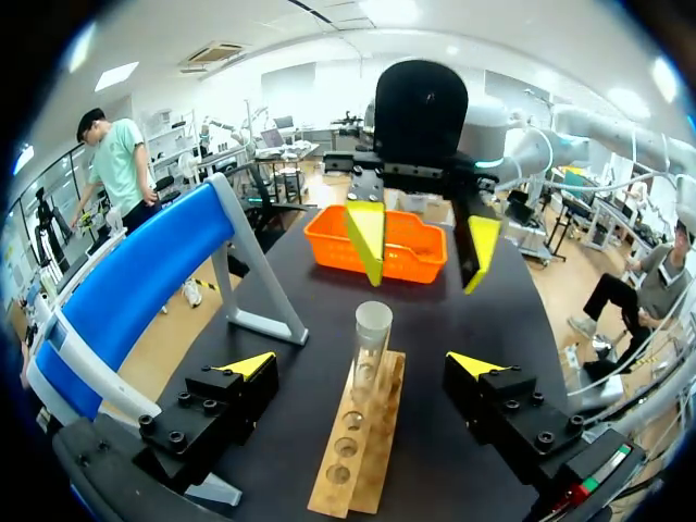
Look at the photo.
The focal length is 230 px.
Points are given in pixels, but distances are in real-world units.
How far is it from pixel (384,394) over to pixel (452,454)? A rough figure will do.
Answer:
About 0.13 m.
Pixel (384,394) nearer to the lens than pixel (345,177)? Return a boolean.
Answer:
True
Which is farther away in this picture, pixel (281,460) or pixel (185,367)?
Answer:
Pixel (185,367).
